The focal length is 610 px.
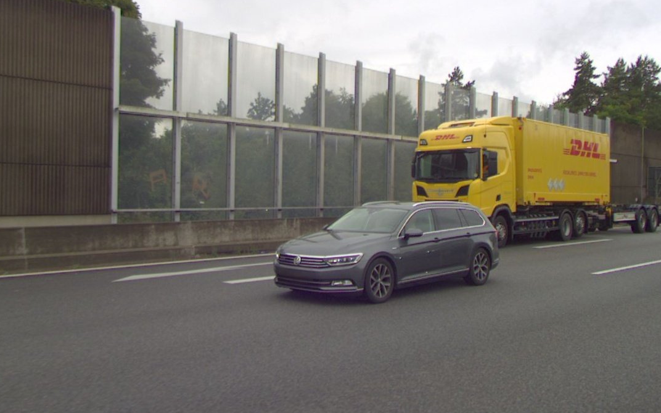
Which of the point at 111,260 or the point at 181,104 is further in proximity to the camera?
the point at 181,104

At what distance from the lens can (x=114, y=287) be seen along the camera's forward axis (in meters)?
10.1

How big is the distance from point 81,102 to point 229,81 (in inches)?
195

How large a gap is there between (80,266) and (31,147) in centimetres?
327

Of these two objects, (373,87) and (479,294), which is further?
(373,87)

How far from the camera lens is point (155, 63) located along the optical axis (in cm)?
1923

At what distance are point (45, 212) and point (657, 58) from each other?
85.0m

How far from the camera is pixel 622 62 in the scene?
7950cm

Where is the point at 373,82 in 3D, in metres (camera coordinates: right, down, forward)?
(1.60, -4.59, 23.73)

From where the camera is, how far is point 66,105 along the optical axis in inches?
582

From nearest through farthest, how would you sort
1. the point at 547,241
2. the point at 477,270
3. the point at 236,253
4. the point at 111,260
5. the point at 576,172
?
1. the point at 477,270
2. the point at 111,260
3. the point at 236,253
4. the point at 547,241
5. the point at 576,172

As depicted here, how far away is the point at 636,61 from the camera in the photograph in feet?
272

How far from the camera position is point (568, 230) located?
2254cm

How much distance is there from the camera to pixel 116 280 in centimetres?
1079

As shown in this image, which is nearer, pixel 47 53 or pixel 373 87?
pixel 47 53

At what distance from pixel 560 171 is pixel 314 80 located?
29.4ft

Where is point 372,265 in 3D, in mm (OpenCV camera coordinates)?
(587, 819, 8905)

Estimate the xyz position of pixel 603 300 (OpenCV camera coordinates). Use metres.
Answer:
(3.85, 1.28, 9.22)

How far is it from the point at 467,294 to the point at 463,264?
0.93m

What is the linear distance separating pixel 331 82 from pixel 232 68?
4.59 meters

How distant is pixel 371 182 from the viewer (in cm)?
4608

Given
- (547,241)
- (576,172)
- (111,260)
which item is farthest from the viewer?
(576,172)

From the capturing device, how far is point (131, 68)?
64.0 ft
